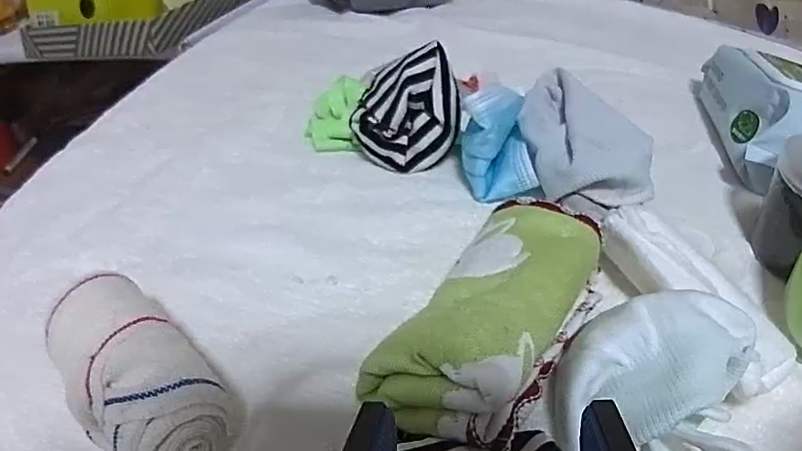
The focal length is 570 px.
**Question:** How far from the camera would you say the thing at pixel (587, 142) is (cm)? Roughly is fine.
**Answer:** 26

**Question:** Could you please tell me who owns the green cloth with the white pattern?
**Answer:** Sorry, the photo can't show that.

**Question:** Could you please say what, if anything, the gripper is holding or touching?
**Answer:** Some black-and-white striped fabric lies between the gripper's fingers, but I can't tell whether it is gripped.

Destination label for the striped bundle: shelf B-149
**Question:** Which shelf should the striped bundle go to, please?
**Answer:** Shelf B-149

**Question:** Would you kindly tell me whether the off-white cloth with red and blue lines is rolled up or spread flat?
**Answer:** It is rolled up.

